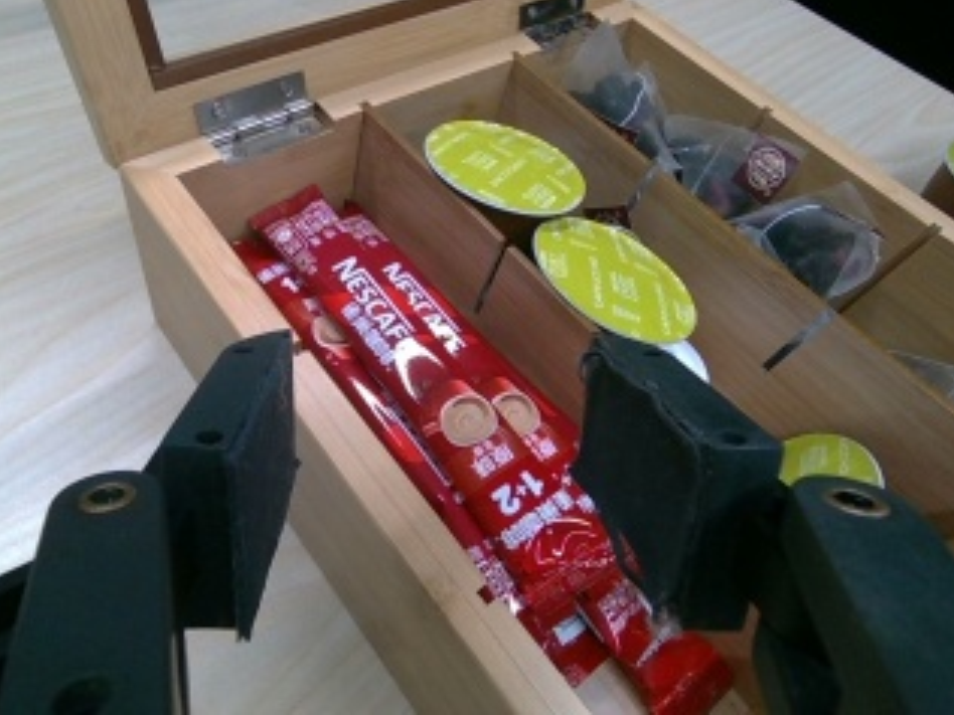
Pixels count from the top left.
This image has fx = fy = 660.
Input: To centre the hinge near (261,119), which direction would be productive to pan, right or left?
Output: left
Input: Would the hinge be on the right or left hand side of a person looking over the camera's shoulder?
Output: left
